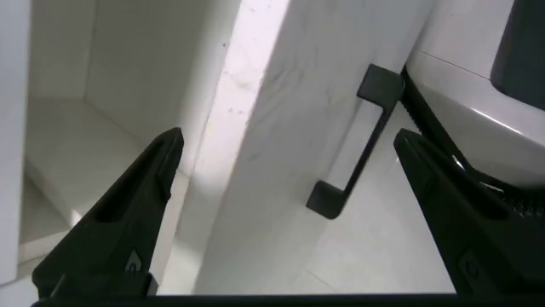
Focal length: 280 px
(1) Could you estimate how much farther the spot at pixel (507,45) is from the camera than the spot at pixel (13,162)?
Solution: ~10.3cm.
(2) Work out how far the spot at pixel (458,37) is from the camera's viewpoint.
Solution: ~30.1cm.
(3) How far back from the lens is the spot at pixel (524,174)?
Solution: ~30.0cm.
(4) Let me know whether the spot at pixel (525,189) is farther from the camera than 10cm. True or false?
Solution: True.
